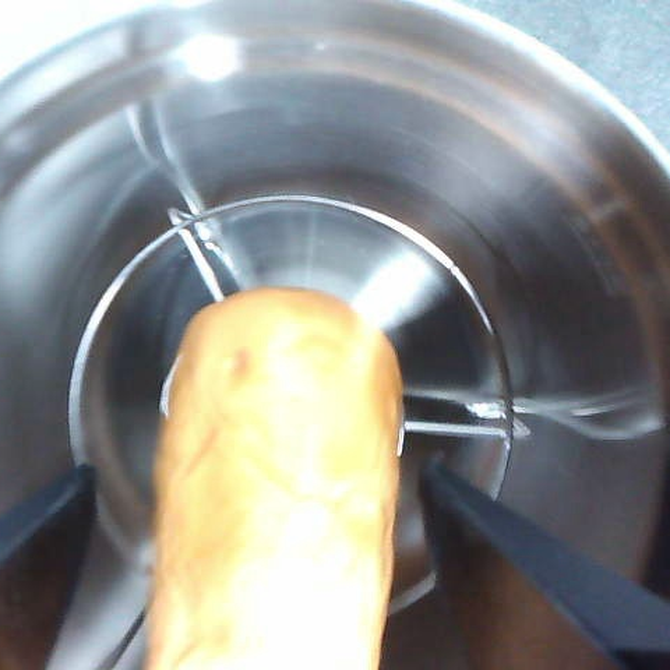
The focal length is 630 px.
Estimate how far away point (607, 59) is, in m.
0.232
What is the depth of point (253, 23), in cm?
13.0
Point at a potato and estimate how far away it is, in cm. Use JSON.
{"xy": [278, 461], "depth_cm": 11.1}
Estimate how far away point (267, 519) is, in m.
0.109
